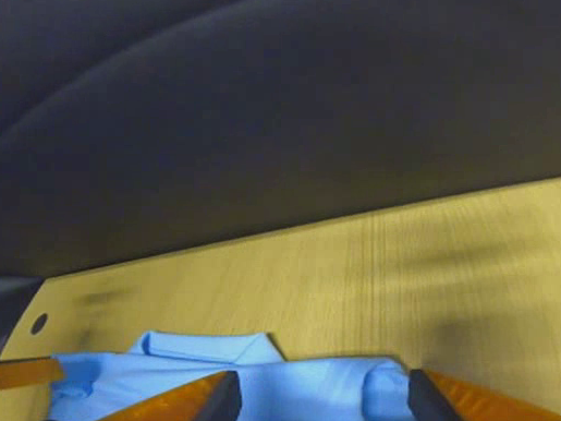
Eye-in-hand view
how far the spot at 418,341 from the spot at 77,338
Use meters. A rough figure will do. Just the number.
0.45

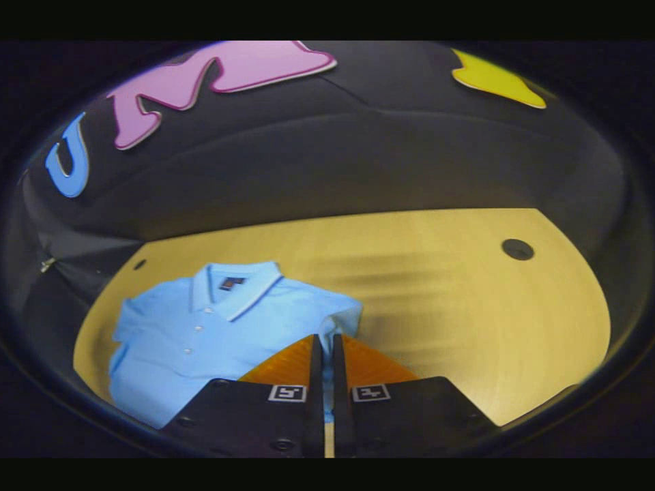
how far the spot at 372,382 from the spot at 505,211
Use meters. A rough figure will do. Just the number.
0.48

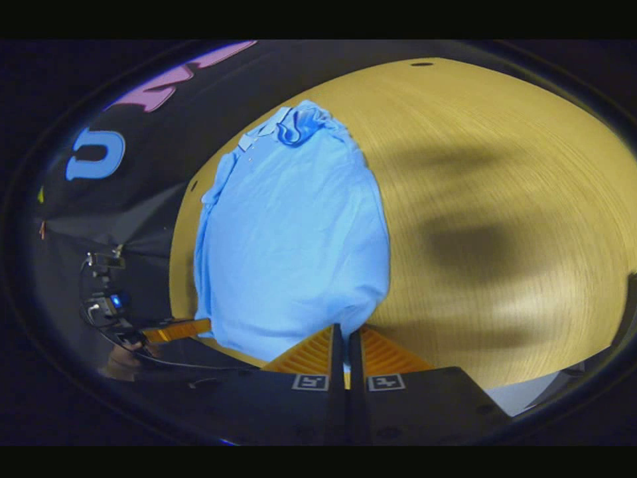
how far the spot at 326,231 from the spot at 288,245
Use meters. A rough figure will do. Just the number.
0.05

